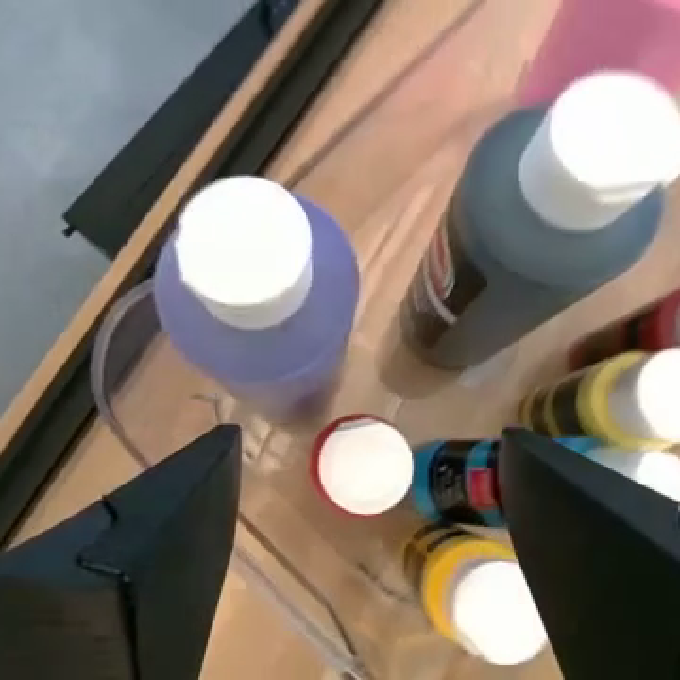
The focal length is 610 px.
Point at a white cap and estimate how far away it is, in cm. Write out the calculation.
Pixel: (240, 244)
Edges: (174, 252), (310, 252)
Size in the image = 310 − 174 = 136 px
Actual size ≈ 2.6 cm
Depth = focal length × actual size ÷ size in the image = 610 × 2.6 ÷ 136 = 11.7 cm
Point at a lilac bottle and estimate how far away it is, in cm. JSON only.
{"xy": [257, 280], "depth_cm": 11.7}
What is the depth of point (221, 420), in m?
0.278
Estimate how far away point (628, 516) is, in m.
0.071
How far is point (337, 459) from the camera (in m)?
0.174
